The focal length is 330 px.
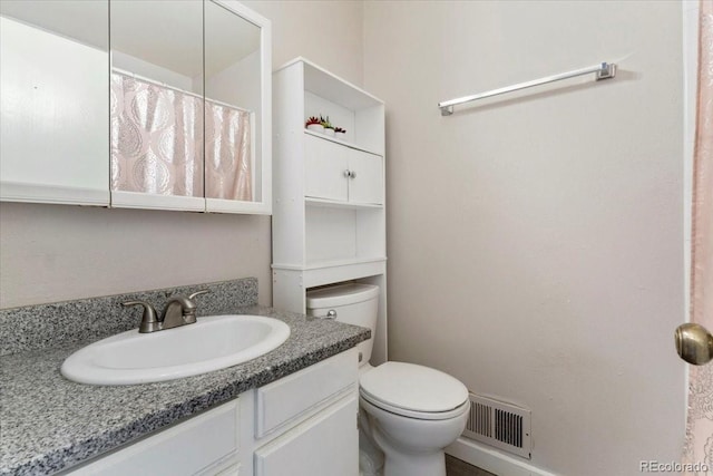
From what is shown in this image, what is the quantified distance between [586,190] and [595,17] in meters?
0.64

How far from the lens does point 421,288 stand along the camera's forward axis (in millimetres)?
1648

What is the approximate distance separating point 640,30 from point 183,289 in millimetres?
1774

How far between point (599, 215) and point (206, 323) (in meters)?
1.41

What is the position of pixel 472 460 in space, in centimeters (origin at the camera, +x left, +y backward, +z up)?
(-52, -145, -99)

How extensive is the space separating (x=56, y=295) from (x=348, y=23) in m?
1.76

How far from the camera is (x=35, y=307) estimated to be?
0.77m

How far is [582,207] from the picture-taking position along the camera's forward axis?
1.25 metres

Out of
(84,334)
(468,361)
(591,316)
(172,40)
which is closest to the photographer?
(84,334)

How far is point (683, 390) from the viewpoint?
1.08 m

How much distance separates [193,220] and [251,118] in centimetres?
42

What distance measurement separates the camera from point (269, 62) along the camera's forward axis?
1.24 m

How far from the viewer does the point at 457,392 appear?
1.16m

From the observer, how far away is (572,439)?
1271 mm

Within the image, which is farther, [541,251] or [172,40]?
[541,251]

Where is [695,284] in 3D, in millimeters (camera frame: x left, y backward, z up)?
(-568, -548, -78)

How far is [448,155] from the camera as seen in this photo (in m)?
1.56

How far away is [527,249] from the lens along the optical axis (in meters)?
1.36

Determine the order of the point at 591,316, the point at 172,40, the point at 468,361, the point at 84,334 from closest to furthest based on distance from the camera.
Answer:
the point at 84,334 → the point at 172,40 → the point at 591,316 → the point at 468,361

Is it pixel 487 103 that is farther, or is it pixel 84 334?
pixel 487 103

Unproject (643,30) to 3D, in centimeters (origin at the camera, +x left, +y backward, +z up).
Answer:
(-99, -113, 72)

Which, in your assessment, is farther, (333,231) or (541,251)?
(333,231)

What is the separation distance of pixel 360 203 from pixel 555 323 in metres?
0.95
